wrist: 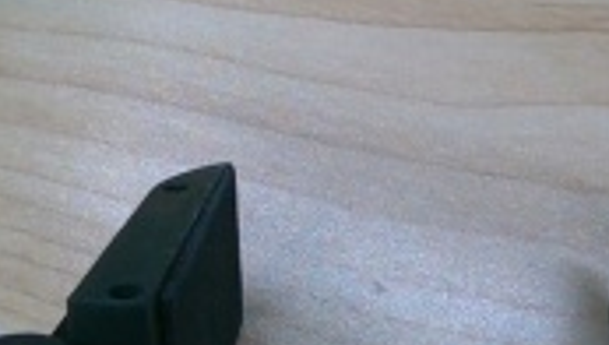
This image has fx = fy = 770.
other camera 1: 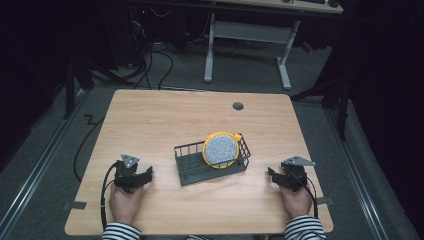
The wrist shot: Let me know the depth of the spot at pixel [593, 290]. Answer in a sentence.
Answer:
I'd estimate 4 inches.
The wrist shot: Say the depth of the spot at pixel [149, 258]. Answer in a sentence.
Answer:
I'd estimate 3 inches.
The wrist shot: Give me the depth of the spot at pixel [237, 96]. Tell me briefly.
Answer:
About 5 inches from the camera.
